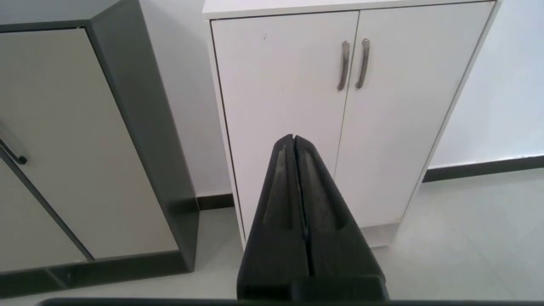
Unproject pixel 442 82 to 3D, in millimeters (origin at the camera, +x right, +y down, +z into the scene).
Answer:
(327, -145, 523)

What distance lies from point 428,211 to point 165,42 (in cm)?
97.7

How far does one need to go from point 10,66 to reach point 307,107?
474 millimetres

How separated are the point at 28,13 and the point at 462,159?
4.267ft

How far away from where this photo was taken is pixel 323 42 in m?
0.448

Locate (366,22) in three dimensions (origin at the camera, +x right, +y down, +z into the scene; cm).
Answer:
(15.2, -21.5, 43.6)

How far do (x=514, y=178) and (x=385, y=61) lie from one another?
962mm

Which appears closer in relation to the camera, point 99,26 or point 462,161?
point 99,26

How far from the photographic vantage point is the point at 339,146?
0.591m

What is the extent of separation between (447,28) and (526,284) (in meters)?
0.814

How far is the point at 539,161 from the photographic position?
1096 mm

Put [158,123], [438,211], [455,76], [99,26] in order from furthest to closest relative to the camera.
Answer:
[438,211] → [158,123] → [455,76] → [99,26]

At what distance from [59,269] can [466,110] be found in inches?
51.80

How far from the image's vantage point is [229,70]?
0.456 meters

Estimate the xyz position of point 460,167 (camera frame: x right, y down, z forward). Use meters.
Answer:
(0.729, 0.036, 1.056)

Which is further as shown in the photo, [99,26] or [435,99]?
[435,99]

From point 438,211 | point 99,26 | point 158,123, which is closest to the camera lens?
point 99,26

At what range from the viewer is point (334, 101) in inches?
20.46

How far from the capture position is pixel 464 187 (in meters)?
1.023

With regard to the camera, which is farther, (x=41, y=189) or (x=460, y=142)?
(x=460, y=142)

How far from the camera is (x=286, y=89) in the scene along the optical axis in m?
0.492

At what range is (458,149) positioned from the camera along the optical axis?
101.1cm

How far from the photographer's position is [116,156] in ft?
1.750
